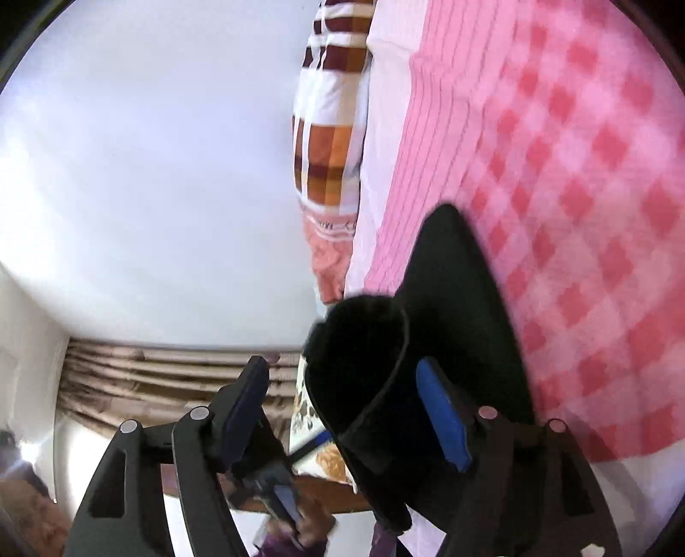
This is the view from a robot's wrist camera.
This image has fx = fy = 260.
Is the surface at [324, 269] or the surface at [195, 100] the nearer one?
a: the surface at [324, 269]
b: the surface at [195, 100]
b: the surface at [195, 100]
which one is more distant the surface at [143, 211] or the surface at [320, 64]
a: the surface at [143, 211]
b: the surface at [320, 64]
a: the surface at [143, 211]
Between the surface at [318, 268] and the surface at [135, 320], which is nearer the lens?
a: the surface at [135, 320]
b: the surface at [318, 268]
b: the surface at [318, 268]
